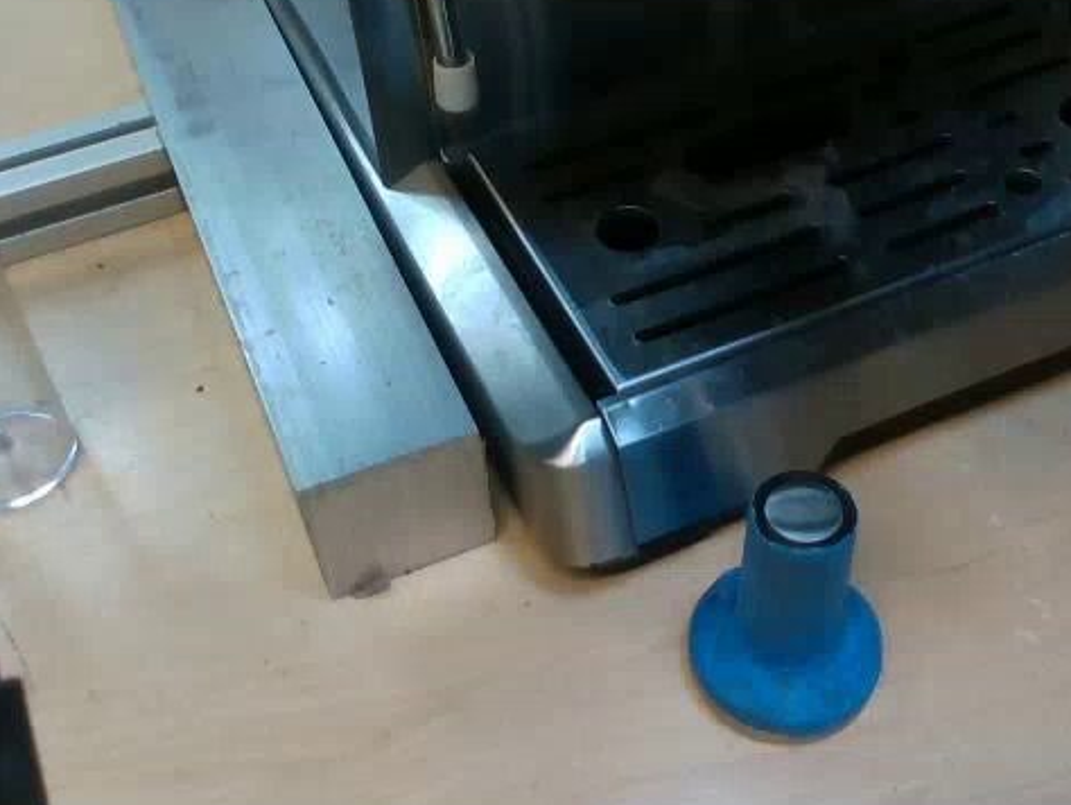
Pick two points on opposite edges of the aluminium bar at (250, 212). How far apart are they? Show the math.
Real span: about 5.0 cm
Opposite edges: (197, 232), (350, 176)
Span in the image = sqrt((350 - 197)^2 + (232 - 176)^2) = 163 px
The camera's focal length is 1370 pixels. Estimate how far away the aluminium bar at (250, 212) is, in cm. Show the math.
Depth = focal length * real span / span in the image = 1370 * 5.0 / 163 = 42.0 cm
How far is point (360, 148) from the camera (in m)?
0.439
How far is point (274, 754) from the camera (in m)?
0.366
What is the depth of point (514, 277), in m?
0.399
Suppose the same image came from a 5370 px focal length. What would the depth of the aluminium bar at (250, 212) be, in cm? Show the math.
Depth = focal length * real span / span in the image = 5370 * 5.0 / 163 = 164.7 cm
